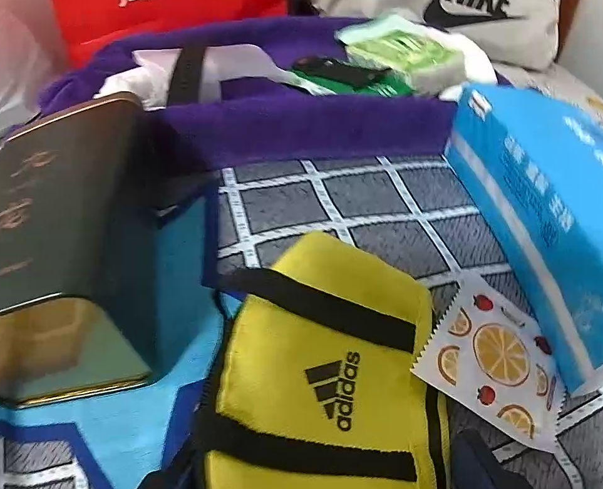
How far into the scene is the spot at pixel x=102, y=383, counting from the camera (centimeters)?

12.2 centimeters.

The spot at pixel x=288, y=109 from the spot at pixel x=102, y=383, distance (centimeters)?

15.1 centimeters.

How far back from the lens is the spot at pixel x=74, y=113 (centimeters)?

15.0 centimeters.

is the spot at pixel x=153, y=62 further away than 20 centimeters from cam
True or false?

True.

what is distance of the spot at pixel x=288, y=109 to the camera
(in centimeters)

19.0 centimeters.

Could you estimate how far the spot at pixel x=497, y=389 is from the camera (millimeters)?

114 millimeters.

